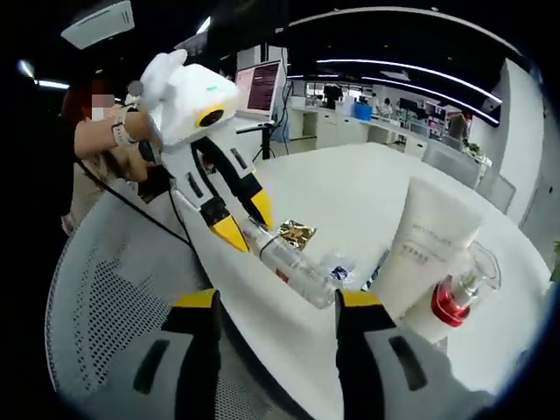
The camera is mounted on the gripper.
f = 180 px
The white tube @ <424, 247> and the surface at <321, 238> sit about 23 centimeters from each other.
The surface at <339, 66> has a depth from the camera of 412 centimeters.
Of the surface at <376, 87> and the white tube @ <424, 247>, nearest the camera position is the white tube @ <424, 247>.
In this image, the depth of the surface at <298, 109> is roughly 313 centimeters.
Looking through the camera, the surface at <321, 238> is about 31 centimeters away.
Measured from the camera, the surface at <202, 182> is 16 centimeters away.
